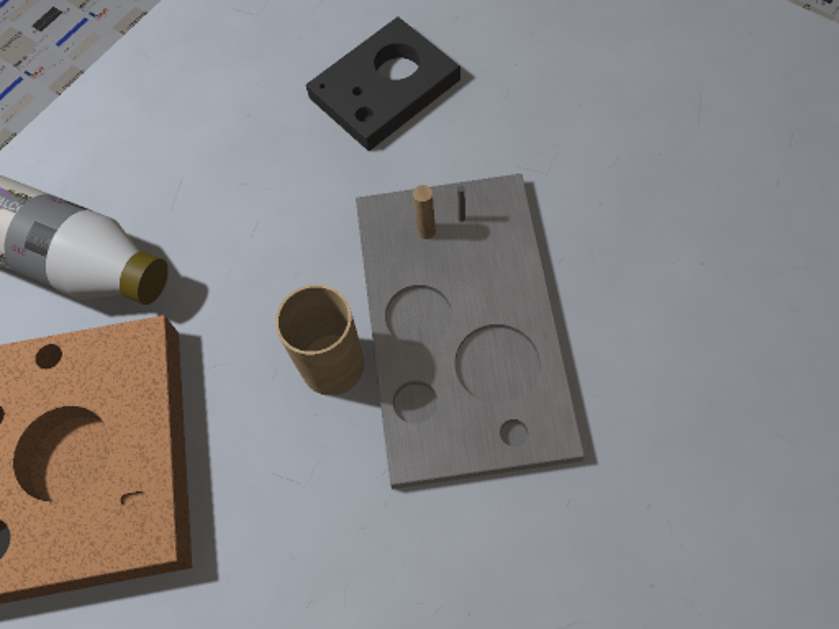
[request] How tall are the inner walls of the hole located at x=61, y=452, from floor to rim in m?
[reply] 0.02
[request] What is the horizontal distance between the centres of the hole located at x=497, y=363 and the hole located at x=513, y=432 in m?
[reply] 0.04
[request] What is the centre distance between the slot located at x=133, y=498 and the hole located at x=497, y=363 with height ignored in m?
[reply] 0.22
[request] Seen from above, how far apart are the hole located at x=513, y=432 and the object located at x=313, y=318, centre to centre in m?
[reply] 0.12
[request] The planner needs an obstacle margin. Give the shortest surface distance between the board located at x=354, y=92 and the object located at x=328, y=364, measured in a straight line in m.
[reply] 0.14
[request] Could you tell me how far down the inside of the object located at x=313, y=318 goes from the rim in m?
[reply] 0.06
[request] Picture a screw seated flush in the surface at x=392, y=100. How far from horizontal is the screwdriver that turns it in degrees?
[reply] 90
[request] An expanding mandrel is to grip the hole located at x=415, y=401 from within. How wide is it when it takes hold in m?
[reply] 0.03
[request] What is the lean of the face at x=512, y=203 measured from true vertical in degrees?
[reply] 90
